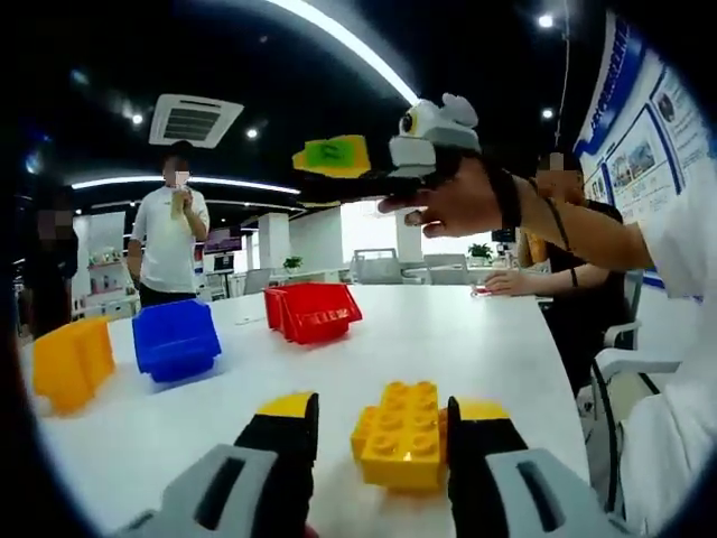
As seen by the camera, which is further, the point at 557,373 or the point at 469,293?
the point at 469,293

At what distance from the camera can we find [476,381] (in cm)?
19.6

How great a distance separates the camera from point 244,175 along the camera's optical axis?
350.2cm

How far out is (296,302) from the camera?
461mm

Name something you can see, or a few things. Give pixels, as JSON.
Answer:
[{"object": "blue bin", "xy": [174, 339]}, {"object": "yellow bin", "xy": [72, 361]}, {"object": "red bin", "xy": [314, 311]}]

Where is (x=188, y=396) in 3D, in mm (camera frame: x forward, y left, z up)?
(164, 186, -108)

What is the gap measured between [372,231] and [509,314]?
189.04 inches

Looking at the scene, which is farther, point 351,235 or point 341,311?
point 351,235

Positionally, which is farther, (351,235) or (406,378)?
(351,235)

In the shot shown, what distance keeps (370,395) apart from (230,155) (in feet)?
12.95

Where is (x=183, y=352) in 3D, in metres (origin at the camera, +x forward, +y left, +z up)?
(0.194, 0.215, -0.072)

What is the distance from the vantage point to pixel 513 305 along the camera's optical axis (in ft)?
1.60

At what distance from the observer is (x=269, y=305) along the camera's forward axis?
0.41 metres

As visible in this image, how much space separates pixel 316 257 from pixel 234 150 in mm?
3209

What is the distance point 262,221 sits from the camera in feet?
17.40

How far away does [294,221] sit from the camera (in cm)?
570.4

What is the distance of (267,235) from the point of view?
17.279ft

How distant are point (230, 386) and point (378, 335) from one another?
0.755 feet
